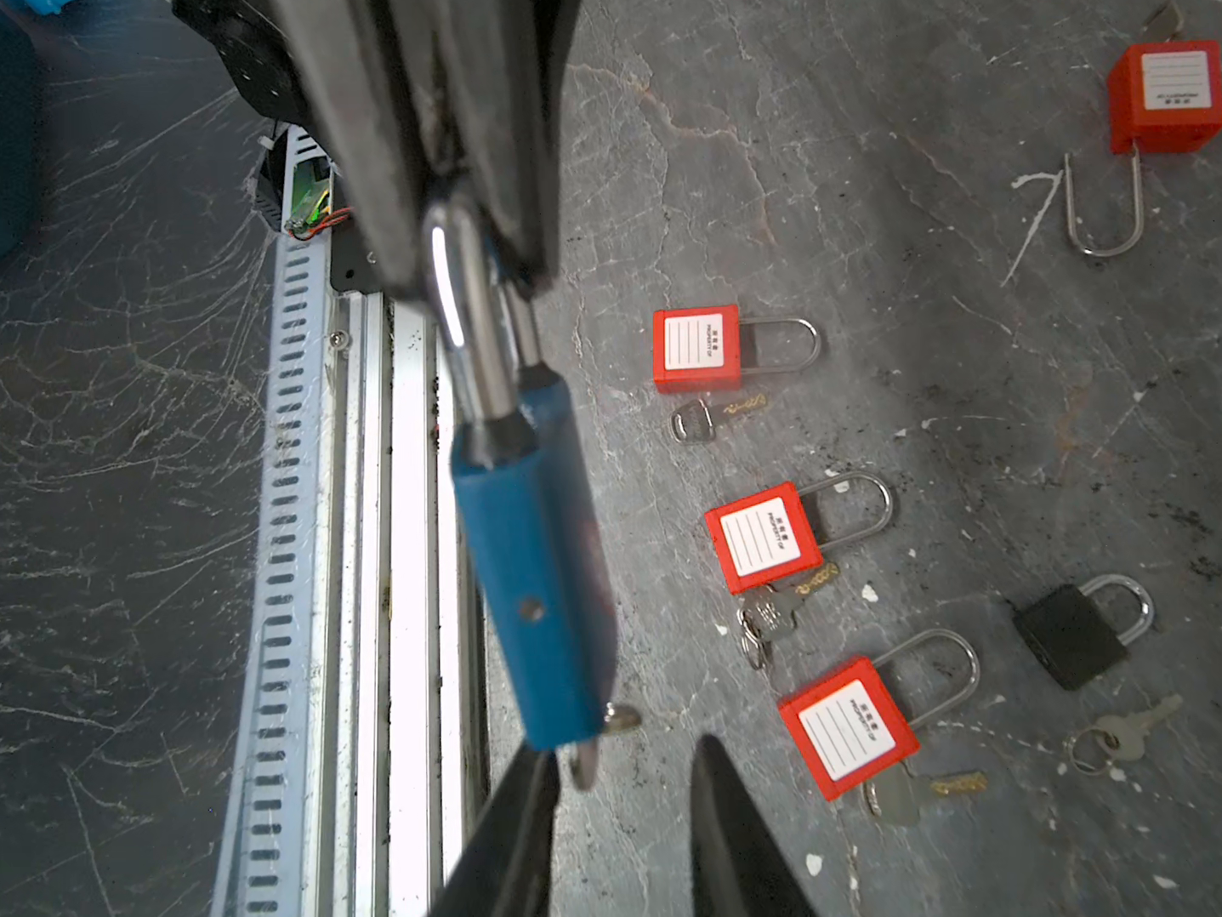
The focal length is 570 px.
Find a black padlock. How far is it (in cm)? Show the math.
Location: (1073, 641)
Opposite edges: (1038, 657), (1143, 587)
Size in the image = sqrt((1143 - 1038)**2 + (657 - 587)**2) = 126 px
Actual size ~ 5.4 cm
Depth = focal length * actual size / size in the image = 570 * 5.4 / 126 = 24.4 cm
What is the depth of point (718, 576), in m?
0.29
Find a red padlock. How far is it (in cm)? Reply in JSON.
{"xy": [852, 731], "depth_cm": 24.3}
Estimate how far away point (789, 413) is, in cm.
30.0
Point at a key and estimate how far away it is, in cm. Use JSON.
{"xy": [897, 794], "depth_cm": 25.0}
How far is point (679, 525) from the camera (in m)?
0.30
